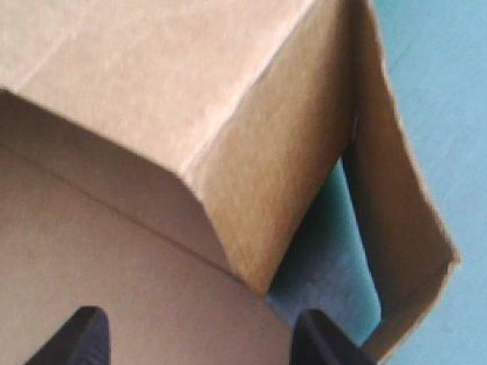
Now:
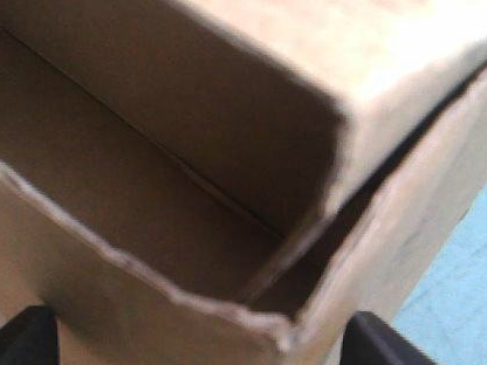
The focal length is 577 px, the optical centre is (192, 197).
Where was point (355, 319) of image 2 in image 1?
on the gripper
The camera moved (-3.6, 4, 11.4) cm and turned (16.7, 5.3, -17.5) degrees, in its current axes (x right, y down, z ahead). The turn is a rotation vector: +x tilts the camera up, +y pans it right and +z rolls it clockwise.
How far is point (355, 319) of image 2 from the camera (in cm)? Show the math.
Match in image 1: it moves with the camera, so can't triangulate
Depth by eye ~ 11.3 cm
